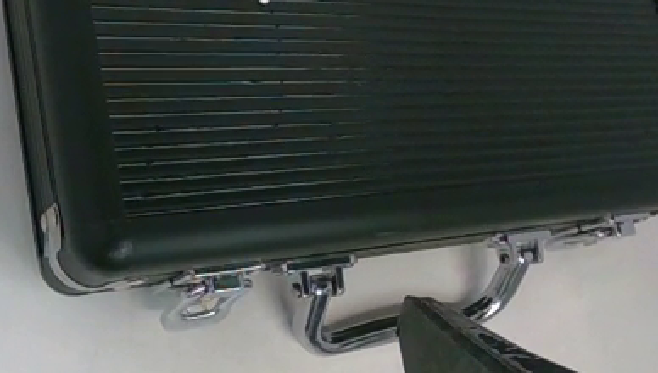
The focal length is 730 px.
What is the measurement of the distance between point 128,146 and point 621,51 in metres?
0.237

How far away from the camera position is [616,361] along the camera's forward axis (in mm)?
390

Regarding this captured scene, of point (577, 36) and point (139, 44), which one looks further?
point (577, 36)

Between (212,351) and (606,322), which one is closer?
(212,351)

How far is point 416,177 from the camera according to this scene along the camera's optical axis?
270 mm

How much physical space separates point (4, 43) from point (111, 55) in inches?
2.73

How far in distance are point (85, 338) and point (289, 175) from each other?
0.093 metres

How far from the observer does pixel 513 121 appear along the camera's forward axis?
1.000 feet

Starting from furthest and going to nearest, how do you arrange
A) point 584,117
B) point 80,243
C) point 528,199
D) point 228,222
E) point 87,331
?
1. point 584,117
2. point 528,199
3. point 87,331
4. point 228,222
5. point 80,243

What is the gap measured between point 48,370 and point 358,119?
0.457ft

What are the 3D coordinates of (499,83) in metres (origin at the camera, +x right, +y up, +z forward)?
(0.065, 0.040, 0.306)

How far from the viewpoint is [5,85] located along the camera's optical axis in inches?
10.02

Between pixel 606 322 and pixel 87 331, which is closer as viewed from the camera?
pixel 87 331

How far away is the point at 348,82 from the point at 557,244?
172 millimetres

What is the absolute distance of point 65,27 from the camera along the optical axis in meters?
0.213

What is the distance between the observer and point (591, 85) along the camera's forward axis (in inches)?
13.22

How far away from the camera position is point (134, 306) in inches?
10.22

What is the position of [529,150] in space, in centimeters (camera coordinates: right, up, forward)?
(7.6, 1.4, 30.6)

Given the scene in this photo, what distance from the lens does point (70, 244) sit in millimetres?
200

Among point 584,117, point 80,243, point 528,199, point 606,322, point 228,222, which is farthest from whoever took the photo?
point 606,322

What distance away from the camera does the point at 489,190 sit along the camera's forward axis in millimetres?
288

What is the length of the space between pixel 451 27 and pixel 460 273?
0.113 m

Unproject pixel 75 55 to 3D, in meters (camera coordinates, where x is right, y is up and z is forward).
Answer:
(-0.076, 0.040, 0.212)
